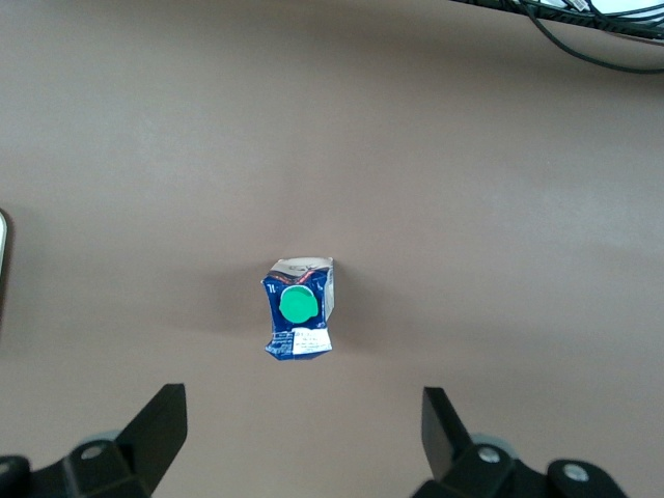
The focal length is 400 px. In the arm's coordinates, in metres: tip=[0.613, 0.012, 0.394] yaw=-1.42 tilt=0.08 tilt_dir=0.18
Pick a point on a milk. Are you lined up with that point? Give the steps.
Milk: pixel (299, 307)
Where the gripper would land: (321, 306)
Gap right in the image ≈ -0.020 m
Gap up in the image ≈ 0.000 m
Image right, in the arm's axes = (cos(yaw), sin(yaw)) = (cos(-1.42), sin(-1.42)) = (0.150, -0.989)
Image up, in the arm's axes = (-sin(yaw), cos(yaw)) = (0.989, 0.150)
Move = gap right × image right + gap up × image up = -0.020 × (0.150, -0.989) + 0.000 × (0.989, 0.150) = (-0.003, 0.020) m
Target = tip + move = (0.613, 0.012) + (-0.003, 0.020) = (0.610, 0.032) m
Distance to move = √((-0.003)² + 0.020²) = 0.02022 m
Lined up (within 0.02 m)? 0.02022 ≥ 0.02, so no
